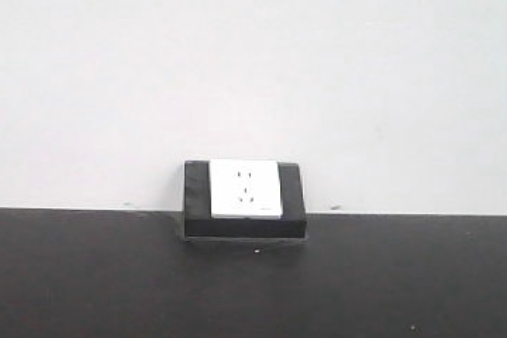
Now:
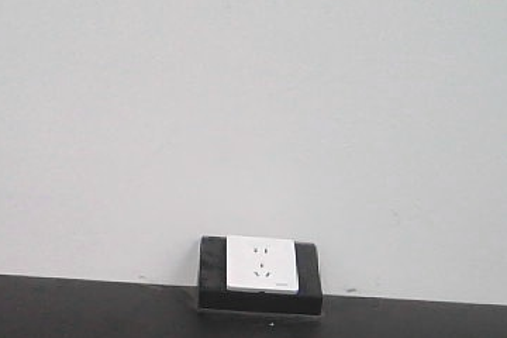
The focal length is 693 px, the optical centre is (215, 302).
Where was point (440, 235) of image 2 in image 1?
[423, 149]
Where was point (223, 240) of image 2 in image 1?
[206, 164]
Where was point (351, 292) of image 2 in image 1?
[335, 209]
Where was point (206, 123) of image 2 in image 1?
[183, 43]
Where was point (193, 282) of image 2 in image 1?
[178, 208]
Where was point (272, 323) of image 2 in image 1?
[257, 249]
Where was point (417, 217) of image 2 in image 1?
[400, 132]
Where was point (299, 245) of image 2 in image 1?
[282, 166]
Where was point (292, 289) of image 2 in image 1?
[276, 214]
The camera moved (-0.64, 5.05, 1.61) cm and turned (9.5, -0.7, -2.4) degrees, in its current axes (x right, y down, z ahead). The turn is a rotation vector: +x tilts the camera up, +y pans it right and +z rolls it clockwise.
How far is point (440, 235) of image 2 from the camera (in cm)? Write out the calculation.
Match in image 1: (423, 149)
Lens distortion: small
Without the rotation = (423, 149) rotated by (-9.5, 0.7, 2.4) degrees = (431, 275)
Shift in y = 275 - 235 = 40 px
Pixels from centre = 275 - 302 = -27 px
Depth = (focal length × move down - pixels from centre × move ahead) / shift = (693 × 5.05 - (-27) × 1.61) / 40 = (3499.65 - (-43.47)) / 40 = 3543.12 / 40 = 88.6 cm
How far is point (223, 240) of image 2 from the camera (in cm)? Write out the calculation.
Match in image 1: (206, 164)
Lens distortion: small
Without the rotation = (206, 164) rotated by (-9.5, 0.7, 2.4) degrees = (218, 281)
Shift in y = 281 - 240 = 41 px
Pixels from centre = 281 - 302 = -21 px
Depth = (focal length × move down - pixels from centre × move ahead) / shift = (693 × 5.05 - (-21) × 1.61) / 41 = (3499.65 - (-33.81)) / 41 = 3533.46 / 41 = 86.2 cm
